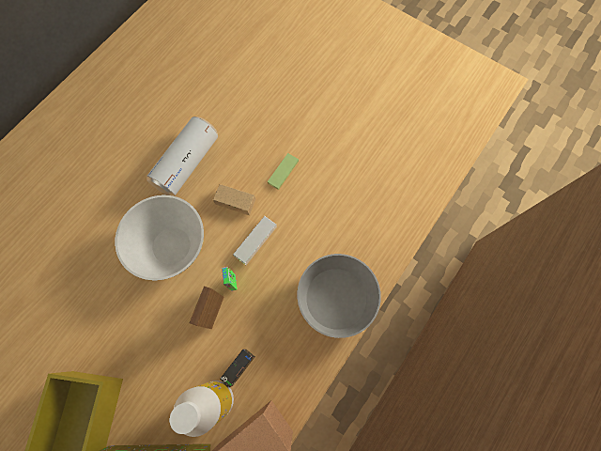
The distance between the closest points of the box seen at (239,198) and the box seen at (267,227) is 2.4 centimeters.
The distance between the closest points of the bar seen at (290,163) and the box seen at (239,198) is 3.5 centimeters.
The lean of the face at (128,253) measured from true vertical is 26 deg.
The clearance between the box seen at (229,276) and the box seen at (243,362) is 9.0 centimeters.
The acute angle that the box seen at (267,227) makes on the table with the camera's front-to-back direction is 38 deg.
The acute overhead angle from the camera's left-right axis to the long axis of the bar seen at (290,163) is 57 deg.
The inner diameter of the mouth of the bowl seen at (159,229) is 12.4 centimeters.
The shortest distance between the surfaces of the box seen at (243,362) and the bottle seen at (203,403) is 0.4 centimeters.
